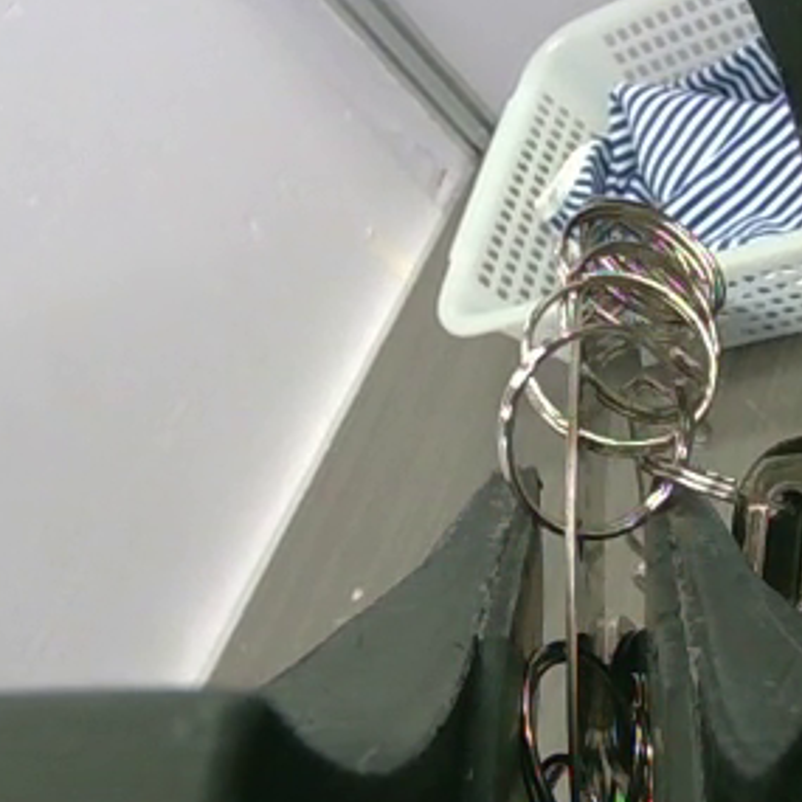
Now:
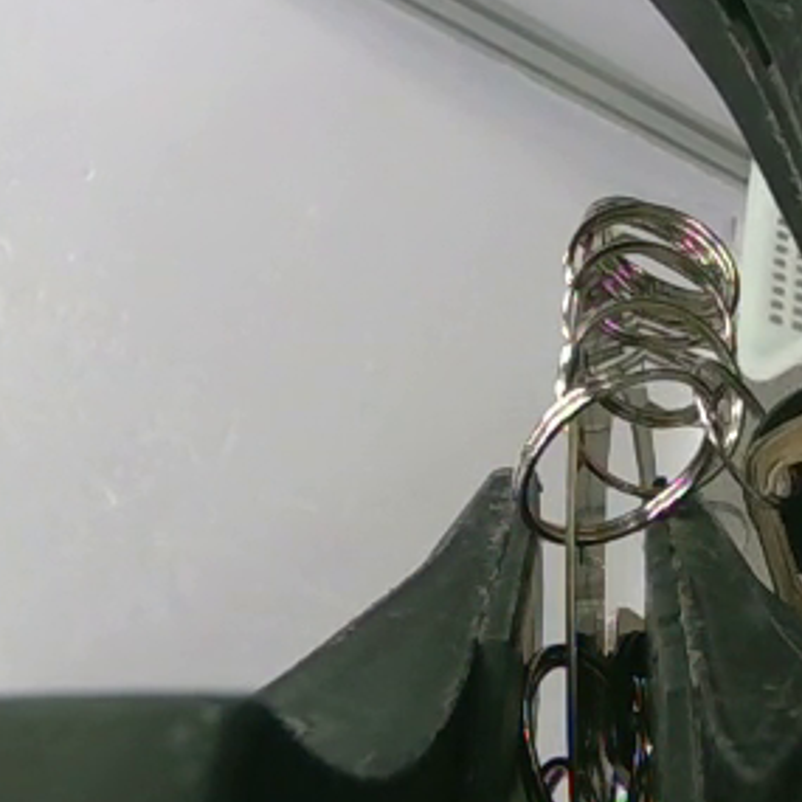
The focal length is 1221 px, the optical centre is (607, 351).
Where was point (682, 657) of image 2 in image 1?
on the gripper
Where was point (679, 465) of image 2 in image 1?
moved
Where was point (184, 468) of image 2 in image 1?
out of view
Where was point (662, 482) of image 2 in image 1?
moved
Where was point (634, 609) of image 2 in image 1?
moved
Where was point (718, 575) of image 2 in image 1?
on the gripper
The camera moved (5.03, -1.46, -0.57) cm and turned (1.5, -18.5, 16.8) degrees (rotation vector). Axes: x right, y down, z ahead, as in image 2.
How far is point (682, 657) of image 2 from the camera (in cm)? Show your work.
Same point in image 1: it moves with the camera, so can't triangulate
Depth ≈ 8.8 cm
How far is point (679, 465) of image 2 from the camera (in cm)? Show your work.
Same point in image 1: it moved, so can't triangulate
Depth ≈ 14.0 cm
